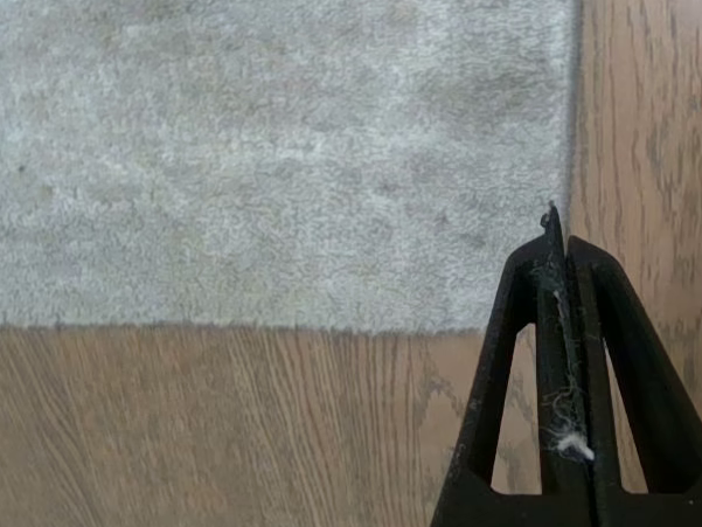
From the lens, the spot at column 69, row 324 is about 55.9 centimeters away.
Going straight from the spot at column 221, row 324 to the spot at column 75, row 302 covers 10.2 centimeters.
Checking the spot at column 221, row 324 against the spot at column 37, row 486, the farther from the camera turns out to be the spot at column 37, row 486.
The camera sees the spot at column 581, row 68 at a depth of 43.0 centimeters.
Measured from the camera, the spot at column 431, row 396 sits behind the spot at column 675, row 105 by 10.8 centimeters.
